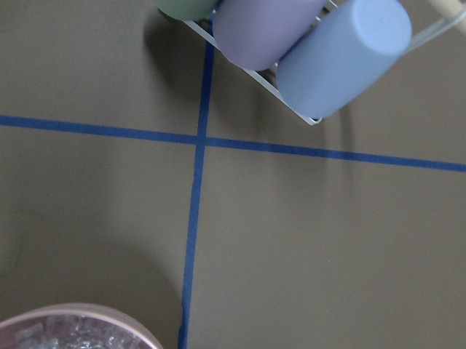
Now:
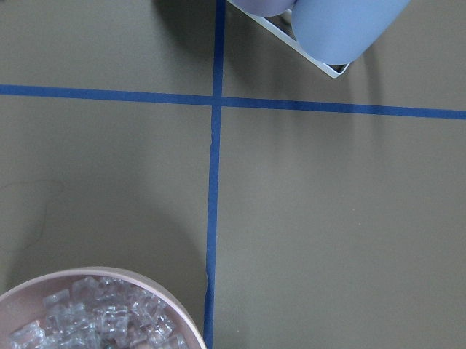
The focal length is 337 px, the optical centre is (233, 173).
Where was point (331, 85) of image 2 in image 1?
[308, 131]
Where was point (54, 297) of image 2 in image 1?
[27, 331]
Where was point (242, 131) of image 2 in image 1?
[223, 171]
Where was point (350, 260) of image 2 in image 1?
[319, 296]
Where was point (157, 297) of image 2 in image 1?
[133, 334]
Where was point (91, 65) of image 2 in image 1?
[79, 100]
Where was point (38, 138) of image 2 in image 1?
[19, 168]
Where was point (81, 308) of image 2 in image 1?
[55, 343]
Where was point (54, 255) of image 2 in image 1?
[28, 287]
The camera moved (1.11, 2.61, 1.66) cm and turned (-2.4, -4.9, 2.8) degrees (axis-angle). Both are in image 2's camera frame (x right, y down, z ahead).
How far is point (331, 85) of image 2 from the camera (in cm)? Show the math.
Match in image 1: (308, 131)
Lens distortion: small
With the camera's turn undone = (308, 131) rotated by (2.4, 4.9, -2.8) degrees = (337, 111)
Shift in y = 111 − 85 = 26 px
Pixels from centre = 111 − 173 = -62 px
Depth = (focal length × move down − pixels from centre × move ahead) ÷ shift = (337 × 2.61 − (-62) × 1.66) ÷ 26 = (879.57 − (-102.92)) ÷ 26 = 982.49 ÷ 26 = 37.8 cm
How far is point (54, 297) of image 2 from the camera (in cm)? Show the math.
Match in image 1: (27, 331)
Lens distortion: small
With the camera's turn undone = (27, 331) rotated by (2.4, 4.9, -2.8) degrees = (75, 316)
Shift in x = 75 − 54 = 21 px
Pixels from centre = 75 − 233 = -158 px
Depth = (focal length × move right − pixels from centre × move ahead) ÷ shift = (337 × 1.11 − (-158) × 1.66) ÷ 21 = (374.07 − (-262.28)) ÷ 21 = 636.35 ÷ 21 = 30.3 cm
